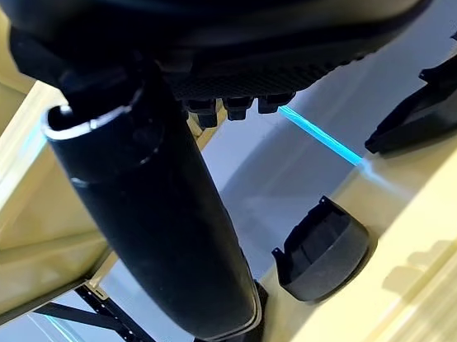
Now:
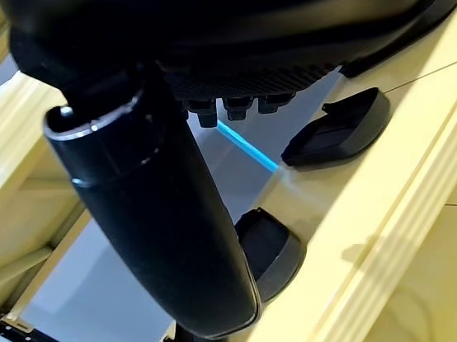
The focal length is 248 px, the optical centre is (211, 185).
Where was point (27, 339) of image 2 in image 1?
[102, 306]
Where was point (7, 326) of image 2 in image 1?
[89, 291]
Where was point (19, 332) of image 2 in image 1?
[96, 298]
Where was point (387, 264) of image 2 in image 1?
out of view
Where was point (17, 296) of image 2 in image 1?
[99, 265]
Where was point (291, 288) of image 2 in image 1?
[349, 288]
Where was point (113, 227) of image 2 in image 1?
on the gripper
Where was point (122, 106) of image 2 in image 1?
on the gripper
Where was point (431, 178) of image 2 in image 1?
out of view
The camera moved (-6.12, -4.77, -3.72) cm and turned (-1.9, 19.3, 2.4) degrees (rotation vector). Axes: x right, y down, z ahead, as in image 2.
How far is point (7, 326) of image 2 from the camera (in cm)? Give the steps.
In image 1: (89, 291)
Lens distortion: small
Corrected for the turn = (89, 291) rotated by (1.9, -19.3, -2.4) degrees = (-31, 317)
Shift in x = -31 - 7 = -38 px
Pixels from centre = -31 - 211 = -242 px
Depth = (focal length × move right - pixels from centre × move ahead) / shift = (248 × (-6.12) - (-242) × (-3.72)) / (-38) = (-1517.76 - 900.24) / (-38) = -2418 / (-38) = 63.6 cm
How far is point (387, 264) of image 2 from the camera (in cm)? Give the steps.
In image 1: out of view, so can't triangulate
Depth ≈ 28.5 cm
